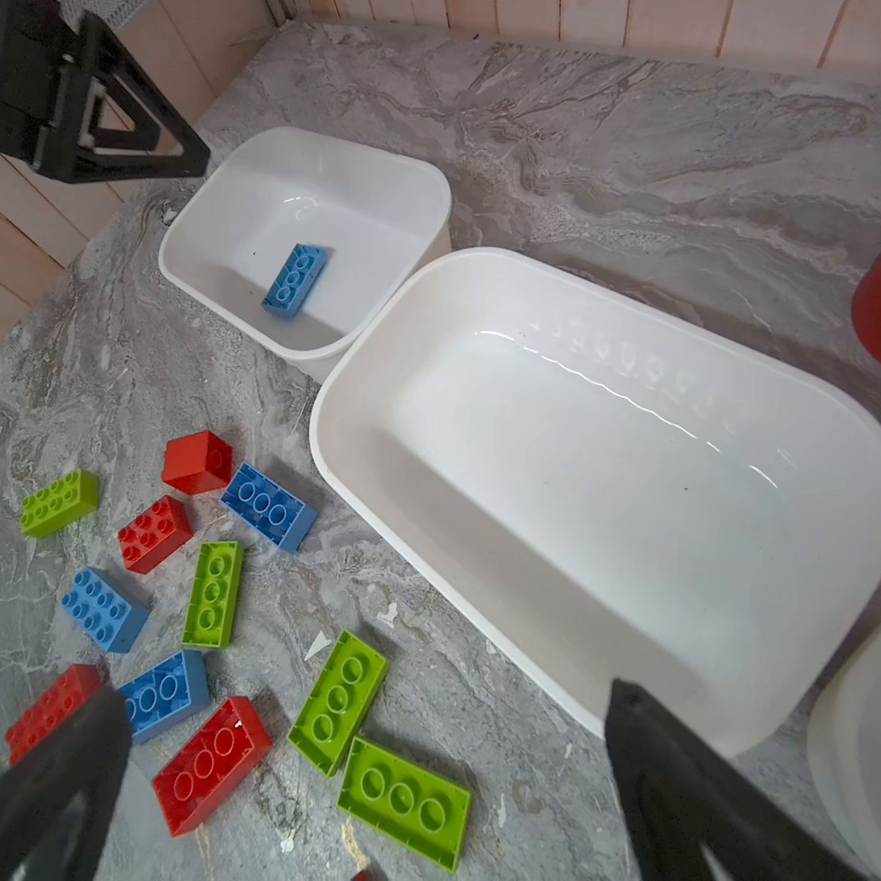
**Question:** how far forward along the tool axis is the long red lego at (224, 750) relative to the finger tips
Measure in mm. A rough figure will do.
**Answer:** Around 115 millimeters.

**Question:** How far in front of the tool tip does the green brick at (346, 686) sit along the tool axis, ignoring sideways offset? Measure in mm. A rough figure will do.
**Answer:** Around 129 millimeters.

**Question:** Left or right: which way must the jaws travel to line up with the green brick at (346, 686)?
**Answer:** Left.

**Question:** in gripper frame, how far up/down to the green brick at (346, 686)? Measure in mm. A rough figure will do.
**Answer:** 157 millimeters down.

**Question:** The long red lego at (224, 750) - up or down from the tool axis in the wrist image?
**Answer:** Down.

